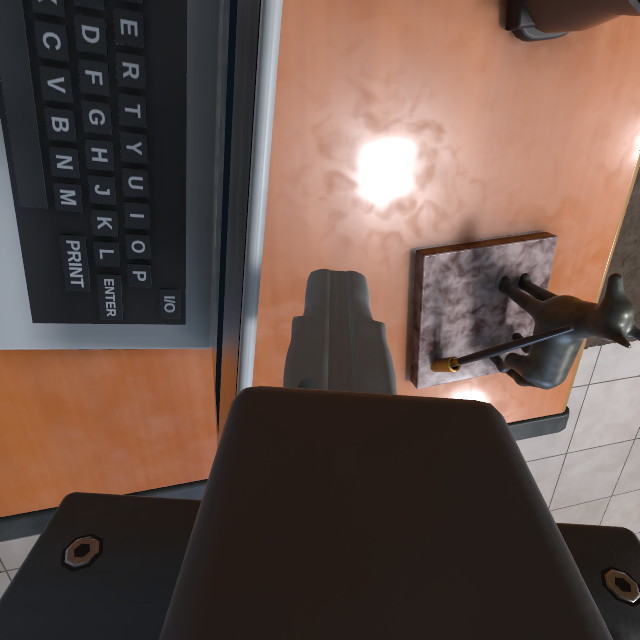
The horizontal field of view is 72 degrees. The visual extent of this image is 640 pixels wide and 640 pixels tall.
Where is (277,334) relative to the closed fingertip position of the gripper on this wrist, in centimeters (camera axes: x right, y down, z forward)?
(-5.1, 2.7, 29.5)

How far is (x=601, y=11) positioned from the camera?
1.037ft

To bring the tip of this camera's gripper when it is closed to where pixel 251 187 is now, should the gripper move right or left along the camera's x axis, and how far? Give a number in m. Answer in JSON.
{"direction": "left", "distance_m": 0.028}

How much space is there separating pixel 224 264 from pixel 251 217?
116 millimetres

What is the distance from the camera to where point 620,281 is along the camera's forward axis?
1.147 feet

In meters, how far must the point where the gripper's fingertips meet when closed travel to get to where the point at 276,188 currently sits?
0.26

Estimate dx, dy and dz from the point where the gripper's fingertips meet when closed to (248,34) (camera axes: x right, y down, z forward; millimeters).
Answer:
(-31, -86, -17)

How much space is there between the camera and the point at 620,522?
227.9 centimetres

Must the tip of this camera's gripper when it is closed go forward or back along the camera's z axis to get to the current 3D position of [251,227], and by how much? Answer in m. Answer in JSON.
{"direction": "back", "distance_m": 0.022}

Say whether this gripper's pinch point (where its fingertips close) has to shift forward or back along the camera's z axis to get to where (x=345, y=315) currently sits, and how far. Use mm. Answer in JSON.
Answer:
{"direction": "back", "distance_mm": 35}

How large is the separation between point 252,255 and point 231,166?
8.8cm

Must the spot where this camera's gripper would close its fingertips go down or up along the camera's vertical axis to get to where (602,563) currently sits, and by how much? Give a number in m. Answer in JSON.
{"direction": "down", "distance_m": 0.043}

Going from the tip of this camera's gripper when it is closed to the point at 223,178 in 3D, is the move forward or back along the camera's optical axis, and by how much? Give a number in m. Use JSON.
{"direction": "forward", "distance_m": 0.108}

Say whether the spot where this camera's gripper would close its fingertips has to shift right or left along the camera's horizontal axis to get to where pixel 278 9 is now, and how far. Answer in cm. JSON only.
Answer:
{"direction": "left", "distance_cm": 1.8}

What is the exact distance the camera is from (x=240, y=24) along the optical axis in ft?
0.59

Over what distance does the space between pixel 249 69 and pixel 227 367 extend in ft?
0.44

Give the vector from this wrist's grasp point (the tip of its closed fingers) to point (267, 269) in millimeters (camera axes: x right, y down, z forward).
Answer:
(-57, -38, 260)

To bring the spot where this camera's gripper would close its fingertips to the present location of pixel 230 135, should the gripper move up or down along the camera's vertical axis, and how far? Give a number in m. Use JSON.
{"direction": "up", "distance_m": 0.082}

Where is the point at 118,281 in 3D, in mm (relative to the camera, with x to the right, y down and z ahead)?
(-176, -34, 385)

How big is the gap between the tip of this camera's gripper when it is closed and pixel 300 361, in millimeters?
63
